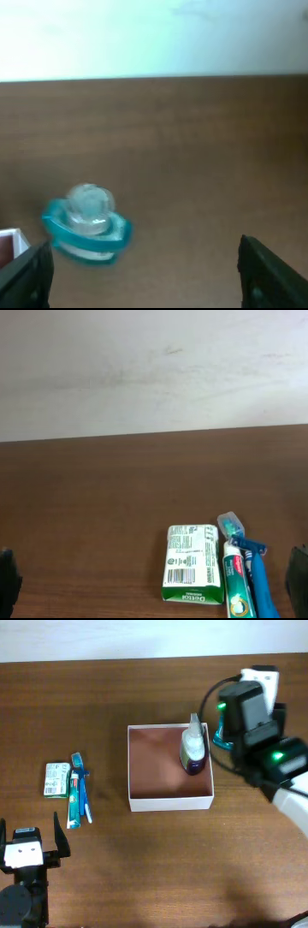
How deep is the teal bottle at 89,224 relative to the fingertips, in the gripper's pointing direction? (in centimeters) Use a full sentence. The remaining forward travel before the fingers are even with the teal bottle at 89,224 is 8.4 cm.
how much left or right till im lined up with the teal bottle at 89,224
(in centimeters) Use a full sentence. I need to move sideways to line up with the teal bottle at 89,224, and the move is 3.3 cm to the left.
